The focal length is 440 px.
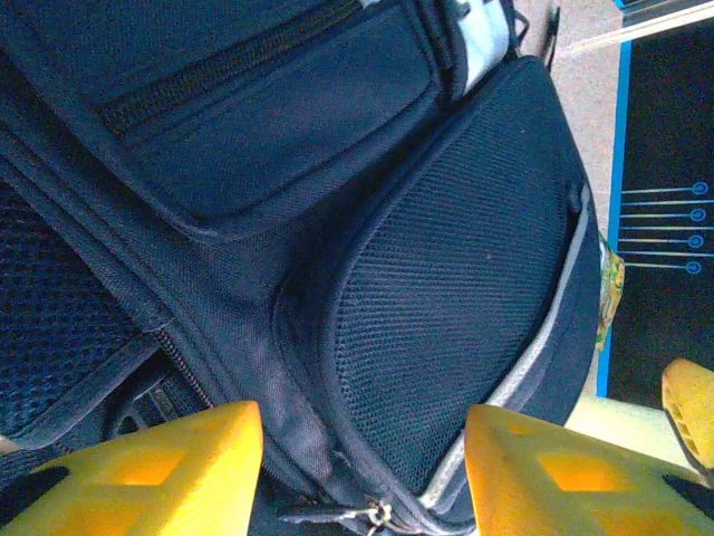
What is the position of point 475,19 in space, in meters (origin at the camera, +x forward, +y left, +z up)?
(0.195, -0.054, 0.112)

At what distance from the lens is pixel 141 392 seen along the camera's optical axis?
129 mm

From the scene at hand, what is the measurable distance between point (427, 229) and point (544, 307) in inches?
3.70

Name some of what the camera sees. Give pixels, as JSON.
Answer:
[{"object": "mesh side pocket", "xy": [446, 290]}]

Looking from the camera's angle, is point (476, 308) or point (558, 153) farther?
point (558, 153)

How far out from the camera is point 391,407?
15.1cm

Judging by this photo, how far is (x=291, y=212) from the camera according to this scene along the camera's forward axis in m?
0.130

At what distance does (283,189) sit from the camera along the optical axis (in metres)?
0.128

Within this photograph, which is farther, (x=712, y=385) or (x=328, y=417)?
(x=712, y=385)

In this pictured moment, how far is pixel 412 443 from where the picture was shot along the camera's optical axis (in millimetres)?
158

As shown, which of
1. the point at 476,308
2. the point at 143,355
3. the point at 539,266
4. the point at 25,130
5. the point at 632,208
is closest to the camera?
the point at 25,130

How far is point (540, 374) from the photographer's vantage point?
0.687ft

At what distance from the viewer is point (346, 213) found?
0.495 ft

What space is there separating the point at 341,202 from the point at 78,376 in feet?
0.308

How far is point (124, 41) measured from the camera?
10.1cm

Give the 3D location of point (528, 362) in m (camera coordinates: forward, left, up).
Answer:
(0.200, -0.079, -0.044)

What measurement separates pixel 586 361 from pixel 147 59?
0.846ft

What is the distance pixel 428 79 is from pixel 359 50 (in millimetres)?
37
